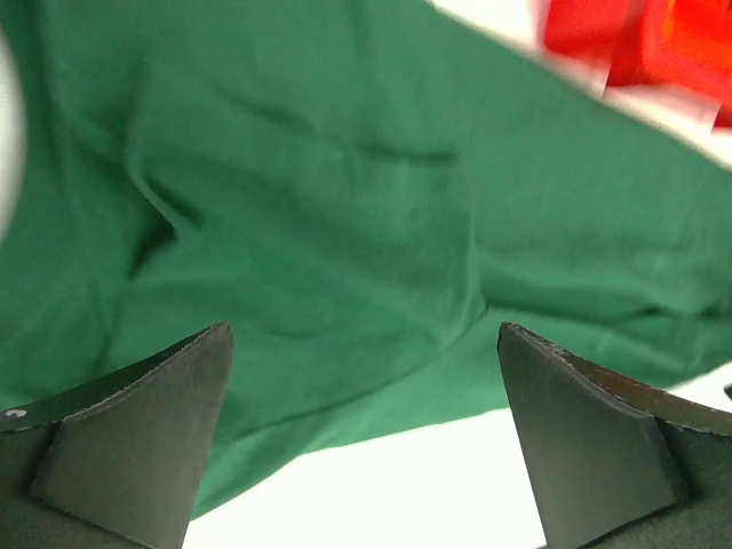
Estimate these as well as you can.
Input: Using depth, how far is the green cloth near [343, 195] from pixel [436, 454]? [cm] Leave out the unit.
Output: 20.4
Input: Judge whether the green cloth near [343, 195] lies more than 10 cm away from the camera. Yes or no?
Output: Yes
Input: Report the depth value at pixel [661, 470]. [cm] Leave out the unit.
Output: 6.6
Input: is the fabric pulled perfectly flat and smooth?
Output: no, the fabric has folds and wrinkles in it.
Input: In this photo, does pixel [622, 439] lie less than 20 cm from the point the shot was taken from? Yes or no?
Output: Yes
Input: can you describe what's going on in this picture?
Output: a wrinkled green cloth is spread over a white surface, seen from above between two dark gripper fingers. there's something shiny and red with a blocky shape in the top right corner. part of a pale, blurry object also shows at the left edge.
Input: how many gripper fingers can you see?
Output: two gripper fingers
